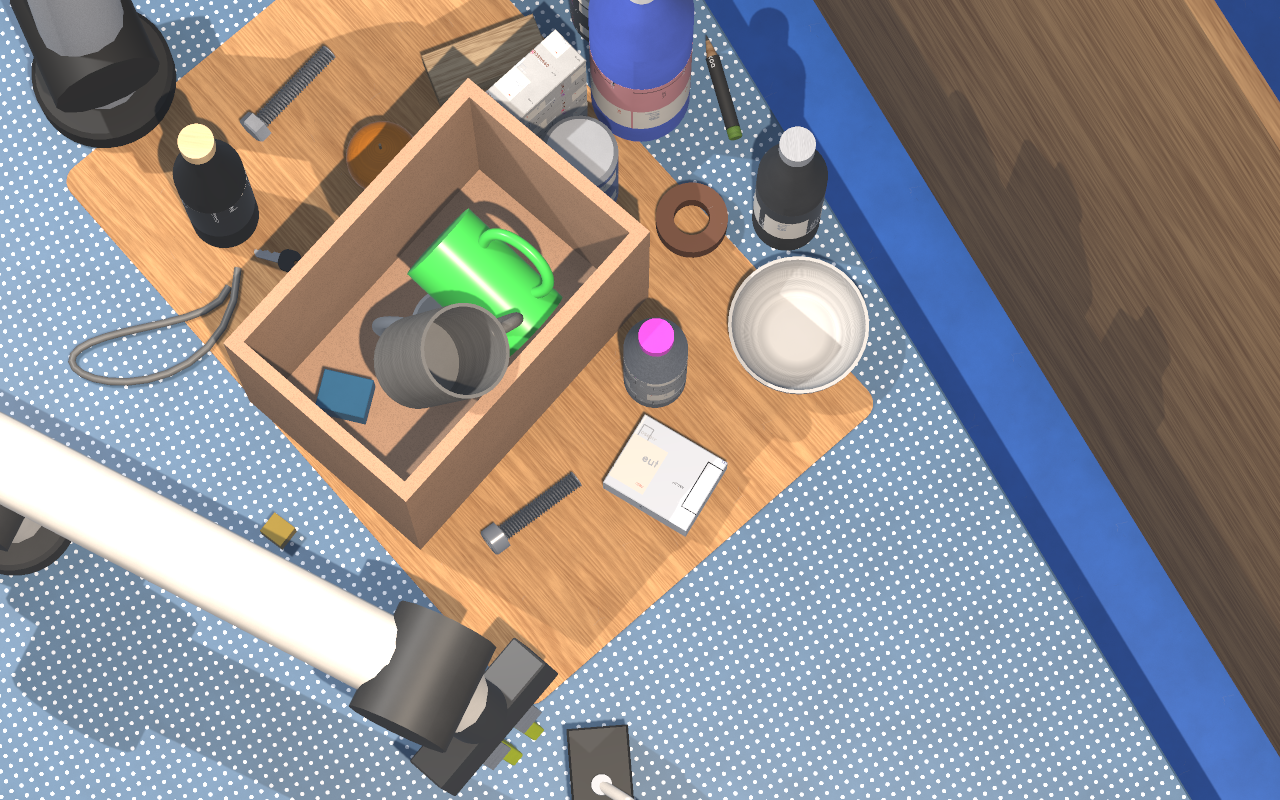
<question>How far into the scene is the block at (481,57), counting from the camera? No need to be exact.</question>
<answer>around 3.3 metres</answer>
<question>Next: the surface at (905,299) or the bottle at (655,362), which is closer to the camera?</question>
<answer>the bottle at (655,362)</answer>
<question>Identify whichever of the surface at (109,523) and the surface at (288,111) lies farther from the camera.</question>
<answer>the surface at (288,111)</answer>
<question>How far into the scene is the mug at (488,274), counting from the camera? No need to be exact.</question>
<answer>around 3.1 metres</answer>
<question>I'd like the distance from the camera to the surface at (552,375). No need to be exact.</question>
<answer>around 3.2 metres</answer>
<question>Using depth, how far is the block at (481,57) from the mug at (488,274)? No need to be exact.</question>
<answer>around 0.3 metres</answer>
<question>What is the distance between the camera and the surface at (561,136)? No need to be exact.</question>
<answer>around 3.2 metres</answer>
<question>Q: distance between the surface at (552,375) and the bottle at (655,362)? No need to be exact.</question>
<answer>around 0.1 metres</answer>
